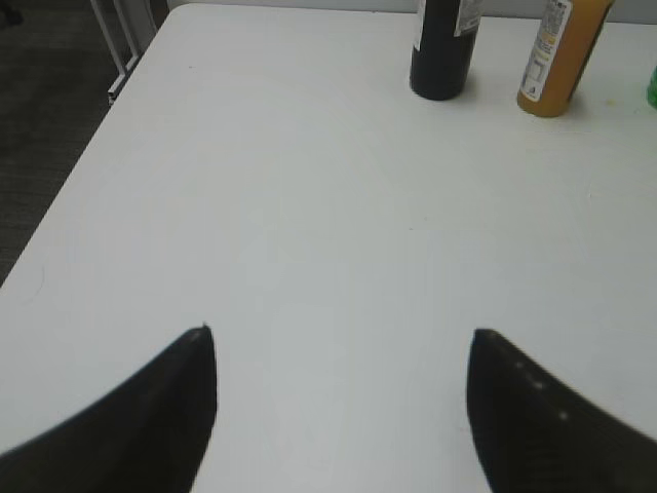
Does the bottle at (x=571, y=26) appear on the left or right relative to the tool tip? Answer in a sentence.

In the photo, the bottle at (x=571, y=26) is found to the right of the gripper.

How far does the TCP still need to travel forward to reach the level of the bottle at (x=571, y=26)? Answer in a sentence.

The axial distance from the jaws to the bottle at (x=571, y=26) is 38 cm.

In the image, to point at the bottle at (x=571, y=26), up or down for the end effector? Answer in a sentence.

To face the bottle at (x=571, y=26) head-on, the arm should shift in its camera frame up.

